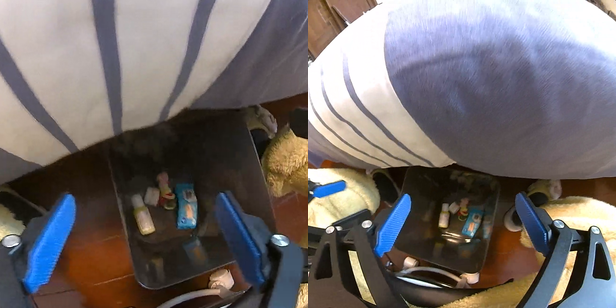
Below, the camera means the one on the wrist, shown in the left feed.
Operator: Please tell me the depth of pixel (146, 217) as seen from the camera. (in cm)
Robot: It's 43.5 cm away.
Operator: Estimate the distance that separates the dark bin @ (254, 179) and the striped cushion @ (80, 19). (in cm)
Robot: Around 28.5 cm, point to point.
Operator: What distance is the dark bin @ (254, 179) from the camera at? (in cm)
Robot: Depth: 29.1 cm.
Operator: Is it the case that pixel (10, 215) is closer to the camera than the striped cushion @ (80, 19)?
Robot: no
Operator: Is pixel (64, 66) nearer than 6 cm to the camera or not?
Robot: no
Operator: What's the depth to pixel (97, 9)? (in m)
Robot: The camera is 0.080 m from pixel (97, 9).
